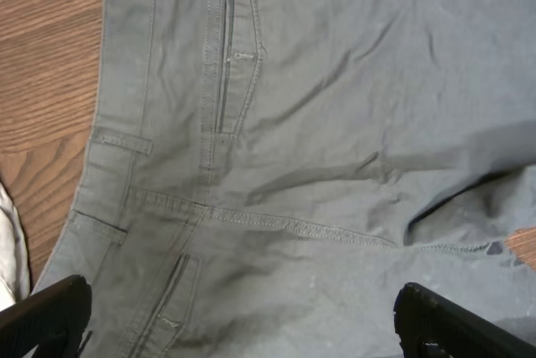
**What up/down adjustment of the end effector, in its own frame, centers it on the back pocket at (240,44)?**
The up/down offset of the back pocket at (240,44) from the tool axis, in the gripper frame, is 2.2in up.

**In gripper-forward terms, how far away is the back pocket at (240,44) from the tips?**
Projected onto the approach axis, the distance from the fingertips to the back pocket at (240,44) comes to 9.1in.

